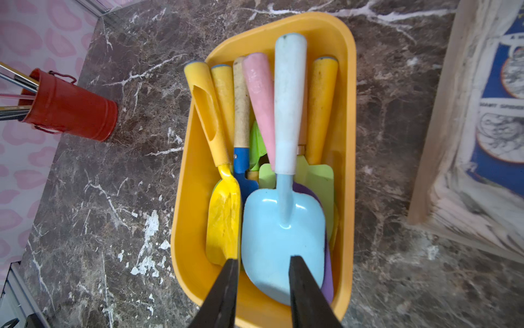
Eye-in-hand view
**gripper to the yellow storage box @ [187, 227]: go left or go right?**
Left

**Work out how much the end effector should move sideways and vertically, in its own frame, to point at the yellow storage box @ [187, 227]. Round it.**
8 centimetres to the left / 5 centimetres down

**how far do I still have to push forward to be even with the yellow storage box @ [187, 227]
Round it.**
8 centimetres

